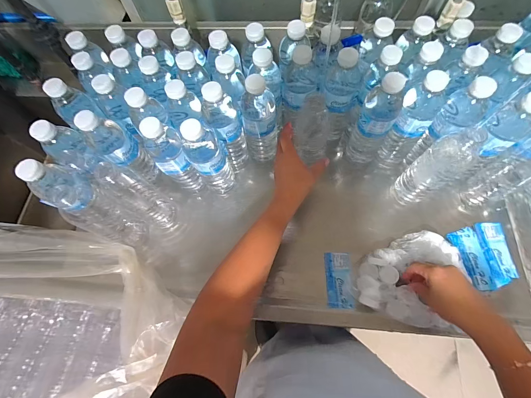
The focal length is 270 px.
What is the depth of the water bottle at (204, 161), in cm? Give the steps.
Endpoints: (182, 121), (232, 187)
Physical span ≈ 15.0 cm
Span in pixels = √((232 − 182)² + (187 − 121)²) = 83 px
Depth = focal length × physical span / span in pixels = 270 × 15.0 / 83 = 48.8 cm
